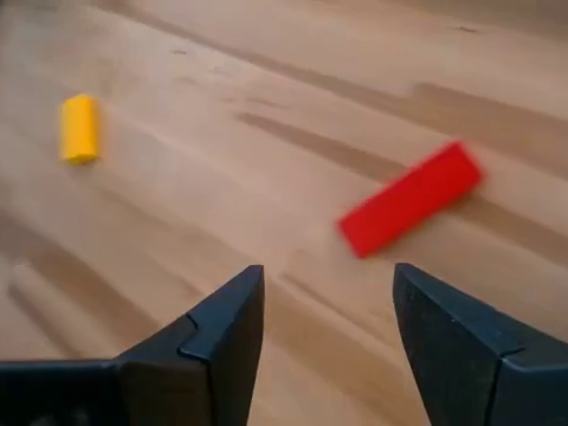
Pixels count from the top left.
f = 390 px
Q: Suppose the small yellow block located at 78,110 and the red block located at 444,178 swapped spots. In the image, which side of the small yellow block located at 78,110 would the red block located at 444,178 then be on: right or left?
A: left
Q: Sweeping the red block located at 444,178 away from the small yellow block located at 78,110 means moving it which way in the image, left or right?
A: right
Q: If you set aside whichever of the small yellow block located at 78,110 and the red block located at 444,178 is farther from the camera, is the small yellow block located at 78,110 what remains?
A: no
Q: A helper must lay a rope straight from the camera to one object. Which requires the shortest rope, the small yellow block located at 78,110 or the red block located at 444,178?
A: the red block
